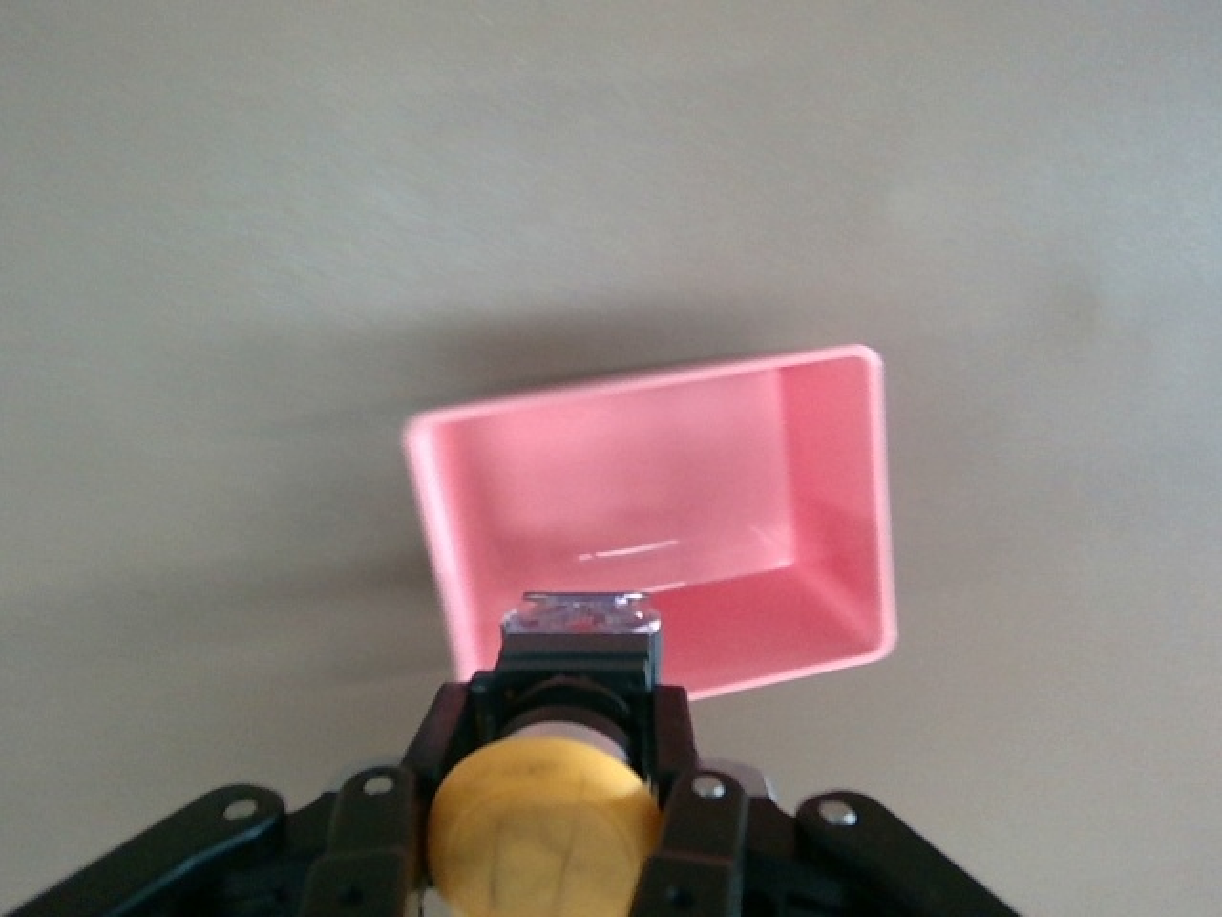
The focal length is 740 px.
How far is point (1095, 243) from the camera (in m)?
0.308
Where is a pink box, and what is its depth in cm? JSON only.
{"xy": [718, 488], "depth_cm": 30.8}
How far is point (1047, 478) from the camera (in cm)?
33.0
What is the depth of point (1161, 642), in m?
0.360
